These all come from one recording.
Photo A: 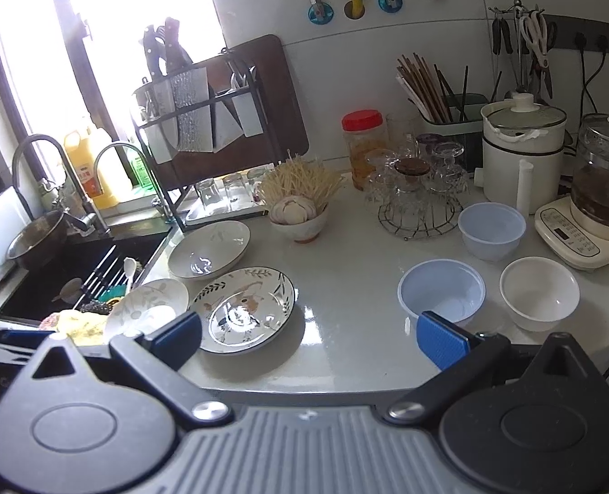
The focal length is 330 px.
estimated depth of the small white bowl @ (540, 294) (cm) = 40.0
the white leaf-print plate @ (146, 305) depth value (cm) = 59.3
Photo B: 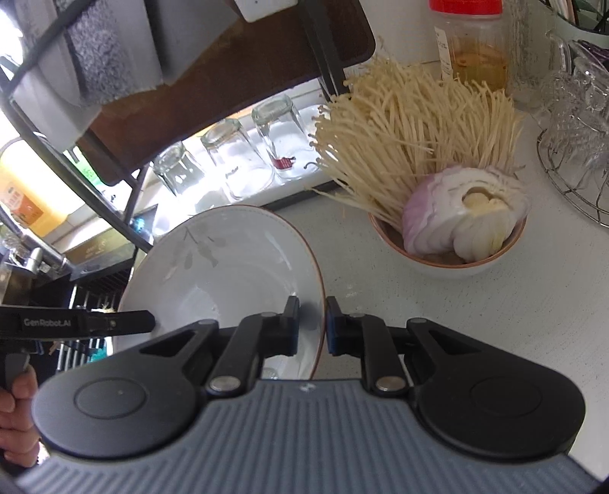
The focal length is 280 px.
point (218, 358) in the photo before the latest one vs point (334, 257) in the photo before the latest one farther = point (334, 257) in the photo before the latest one
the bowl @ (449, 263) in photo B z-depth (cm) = 15.7
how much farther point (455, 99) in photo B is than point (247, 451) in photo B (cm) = 13.7
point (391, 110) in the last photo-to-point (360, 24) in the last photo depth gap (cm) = 6.3
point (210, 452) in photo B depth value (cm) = 3.4
